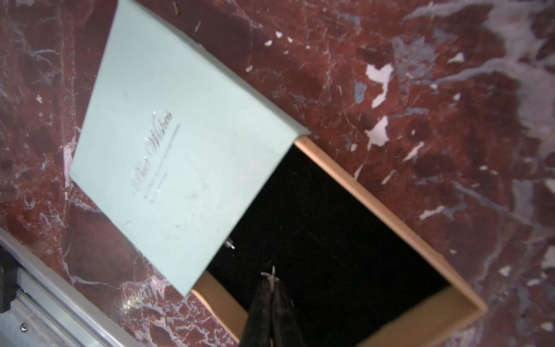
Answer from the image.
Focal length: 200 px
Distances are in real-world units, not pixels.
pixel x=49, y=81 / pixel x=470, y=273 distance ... 29.0 centimetres
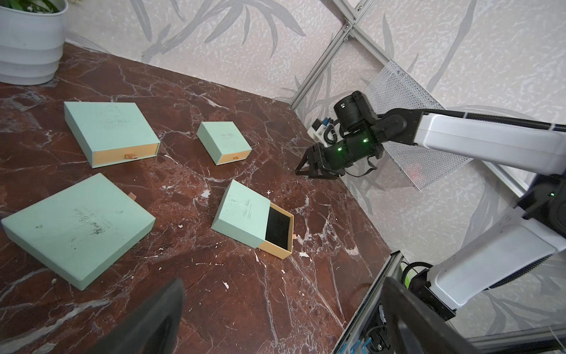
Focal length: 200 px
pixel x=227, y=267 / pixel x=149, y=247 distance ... 11.8 centimetres
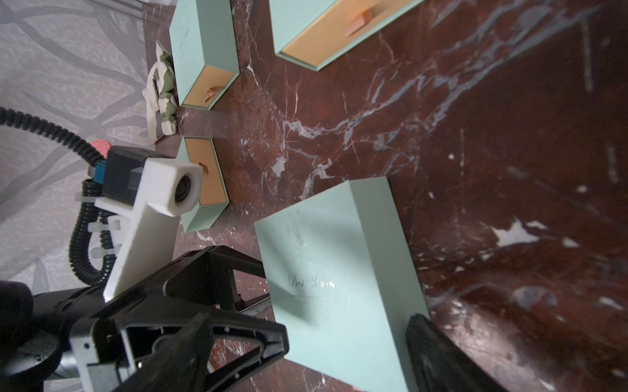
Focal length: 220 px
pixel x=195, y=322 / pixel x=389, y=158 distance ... 11.7 centimetres
